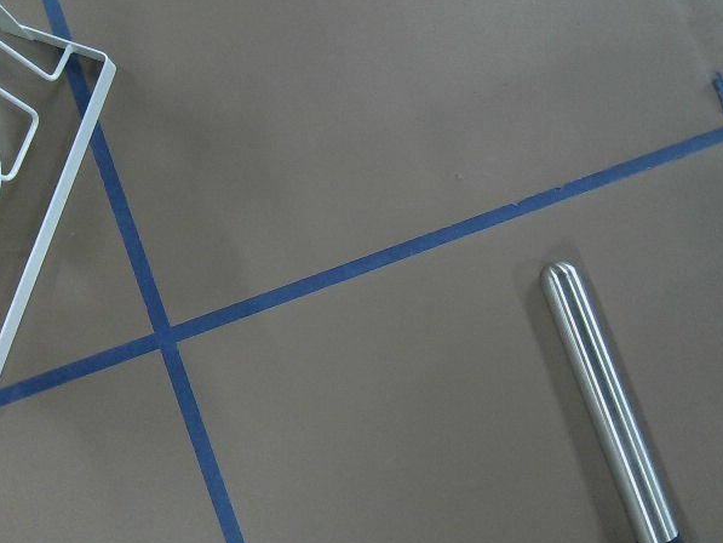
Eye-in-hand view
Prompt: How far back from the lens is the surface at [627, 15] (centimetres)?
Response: 38.2 centimetres

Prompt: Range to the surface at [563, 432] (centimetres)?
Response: 35.2 centimetres

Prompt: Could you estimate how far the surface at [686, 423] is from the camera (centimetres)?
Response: 35.7 centimetres

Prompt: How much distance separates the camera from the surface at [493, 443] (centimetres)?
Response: 34.8 centimetres

